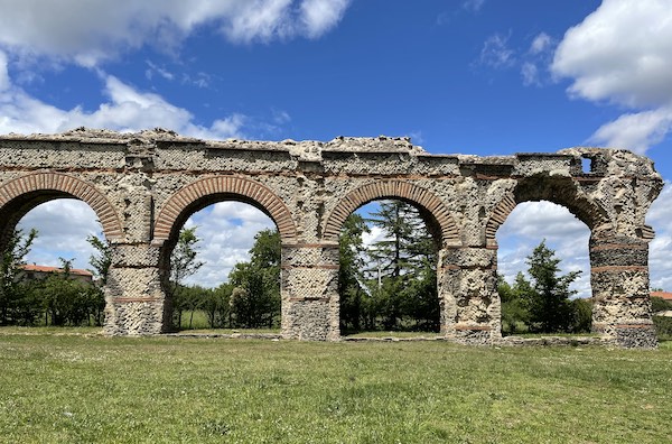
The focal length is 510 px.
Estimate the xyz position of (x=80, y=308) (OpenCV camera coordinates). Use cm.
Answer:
(-1039, 353, 2061)

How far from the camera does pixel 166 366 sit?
741cm

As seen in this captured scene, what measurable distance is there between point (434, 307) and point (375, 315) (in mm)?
2479

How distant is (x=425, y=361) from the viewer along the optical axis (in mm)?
8797

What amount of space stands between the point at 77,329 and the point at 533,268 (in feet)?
47.7

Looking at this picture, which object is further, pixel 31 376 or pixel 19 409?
pixel 31 376

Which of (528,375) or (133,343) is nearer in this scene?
(528,375)

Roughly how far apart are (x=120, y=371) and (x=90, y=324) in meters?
15.6

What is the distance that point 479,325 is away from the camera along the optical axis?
1270 cm

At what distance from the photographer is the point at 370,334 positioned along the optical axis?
13.5 m

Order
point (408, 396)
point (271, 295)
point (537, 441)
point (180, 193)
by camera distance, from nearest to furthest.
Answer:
point (537, 441)
point (408, 396)
point (180, 193)
point (271, 295)

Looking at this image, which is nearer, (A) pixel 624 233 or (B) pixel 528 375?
(B) pixel 528 375

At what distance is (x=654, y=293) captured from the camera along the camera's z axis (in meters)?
36.6

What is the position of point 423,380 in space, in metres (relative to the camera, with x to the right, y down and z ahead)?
(1.17, 2.11, 6.75)

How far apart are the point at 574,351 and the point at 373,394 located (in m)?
7.88

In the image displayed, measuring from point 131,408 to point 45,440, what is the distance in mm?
1039

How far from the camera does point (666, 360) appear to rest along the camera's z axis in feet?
33.4

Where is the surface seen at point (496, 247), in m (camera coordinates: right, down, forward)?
(4.14, 0.65, 13.06)

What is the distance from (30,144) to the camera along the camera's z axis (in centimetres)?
1268

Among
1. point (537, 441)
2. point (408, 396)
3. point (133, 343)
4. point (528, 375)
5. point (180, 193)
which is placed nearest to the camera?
point (537, 441)

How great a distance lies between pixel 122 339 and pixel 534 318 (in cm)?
1320

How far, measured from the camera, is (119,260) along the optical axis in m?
12.4

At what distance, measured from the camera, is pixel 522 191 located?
13.8 metres
